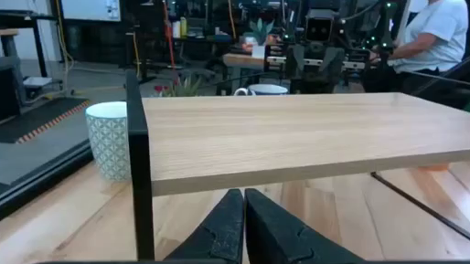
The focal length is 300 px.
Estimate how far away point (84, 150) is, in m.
0.52
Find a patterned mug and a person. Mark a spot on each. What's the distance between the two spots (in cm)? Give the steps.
Patterned mug: at (108, 141), depth ≈ 43.4 cm
Person: at (437, 25), depth ≈ 181.1 cm
Difference across the image ≈ 170.9 cm
Depth difference = 181.1 − 43.4 = 137.7 cm
Distance = √(difference across the image² + depth difference²) = √(170.9² + 137.7²) = 219.5 cm
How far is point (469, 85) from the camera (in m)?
0.65
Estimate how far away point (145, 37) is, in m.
3.92
